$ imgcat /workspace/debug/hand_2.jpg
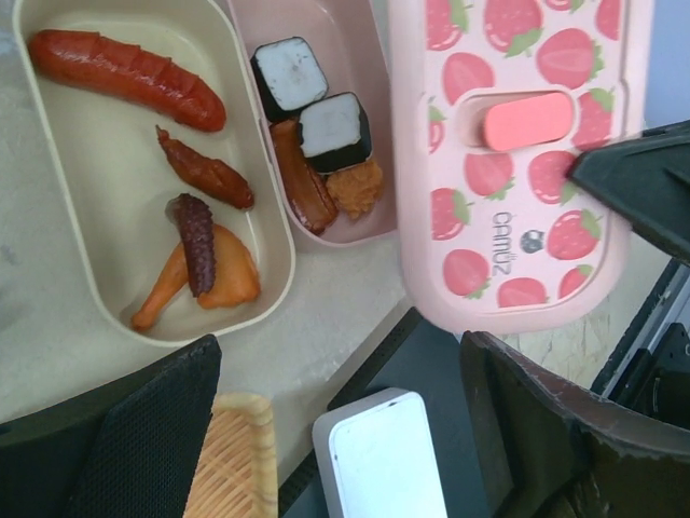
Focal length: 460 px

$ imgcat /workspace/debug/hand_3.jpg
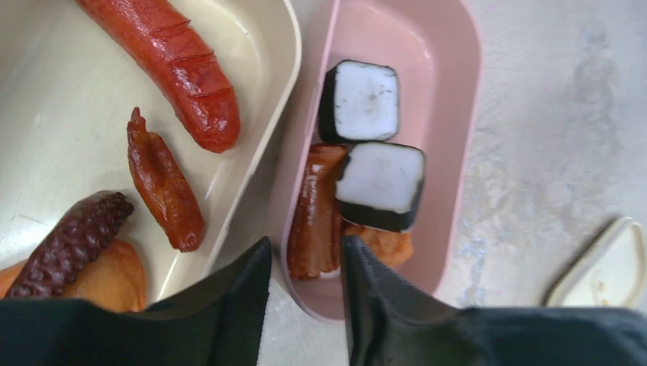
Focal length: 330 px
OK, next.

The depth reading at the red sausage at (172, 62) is 13.3 cm.
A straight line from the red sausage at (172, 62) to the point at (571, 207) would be 35.9 cm long.
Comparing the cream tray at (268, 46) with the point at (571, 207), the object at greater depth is the point at (571, 207).
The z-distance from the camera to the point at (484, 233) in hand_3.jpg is 26.3 cm.
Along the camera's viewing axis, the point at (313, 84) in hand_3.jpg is 15.4 cm out.
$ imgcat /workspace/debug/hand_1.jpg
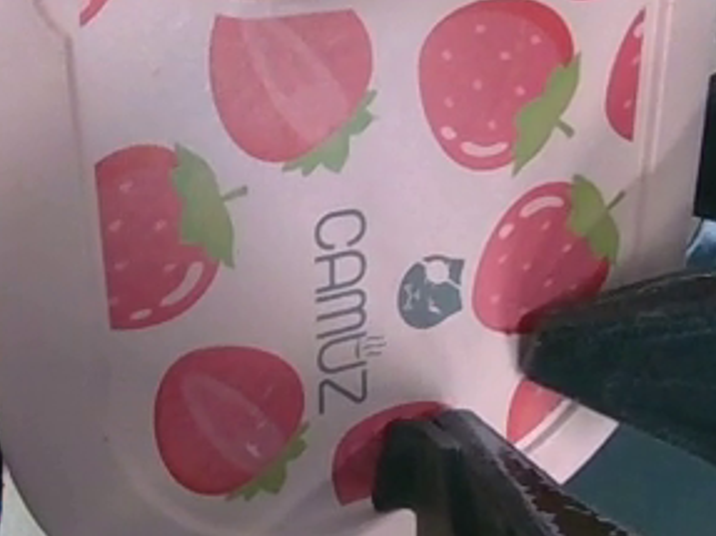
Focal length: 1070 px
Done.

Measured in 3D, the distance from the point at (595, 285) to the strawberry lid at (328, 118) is 5.2 cm.
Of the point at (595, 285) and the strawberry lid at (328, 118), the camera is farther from the point at (595, 285).
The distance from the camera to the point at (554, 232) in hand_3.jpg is 30.5 cm.
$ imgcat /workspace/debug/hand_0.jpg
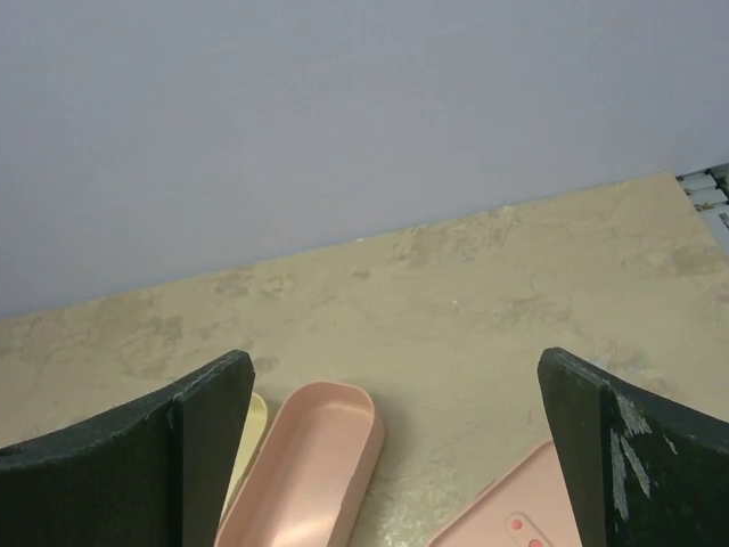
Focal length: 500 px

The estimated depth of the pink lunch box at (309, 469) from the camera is 48.0 cm.
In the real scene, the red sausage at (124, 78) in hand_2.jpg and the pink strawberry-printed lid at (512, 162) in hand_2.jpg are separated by 19.8 cm, point to point.
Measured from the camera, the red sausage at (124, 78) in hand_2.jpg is 24.4 cm away.
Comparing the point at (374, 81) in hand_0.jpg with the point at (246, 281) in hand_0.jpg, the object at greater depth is the point at (246, 281) in hand_0.jpg.
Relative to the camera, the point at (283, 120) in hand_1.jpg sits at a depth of 12.2 cm.
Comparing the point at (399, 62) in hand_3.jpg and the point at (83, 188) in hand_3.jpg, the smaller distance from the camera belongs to the point at (83, 188) in hand_3.jpg.
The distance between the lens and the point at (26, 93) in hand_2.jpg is 24.7 cm.
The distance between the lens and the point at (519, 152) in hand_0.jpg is 58.5 cm.
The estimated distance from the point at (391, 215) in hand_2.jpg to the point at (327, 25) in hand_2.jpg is 14.9 cm.
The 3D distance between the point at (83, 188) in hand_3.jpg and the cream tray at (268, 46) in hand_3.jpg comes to 11.1 cm.
